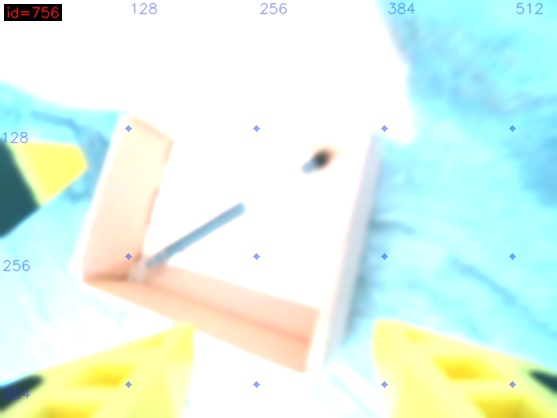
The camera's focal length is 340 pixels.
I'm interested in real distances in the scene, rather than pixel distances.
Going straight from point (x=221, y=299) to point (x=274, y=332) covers 39 millimetres.
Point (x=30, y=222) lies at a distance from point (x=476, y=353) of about 349 millimetres.
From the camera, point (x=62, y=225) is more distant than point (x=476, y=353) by 208 millimetres.
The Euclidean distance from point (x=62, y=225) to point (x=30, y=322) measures 81 millimetres.
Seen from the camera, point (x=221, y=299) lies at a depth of 197 millimetres.
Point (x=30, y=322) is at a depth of 269 millimetres.
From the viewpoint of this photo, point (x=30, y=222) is 299 millimetres away.
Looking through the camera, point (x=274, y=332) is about 175 millimetres away.
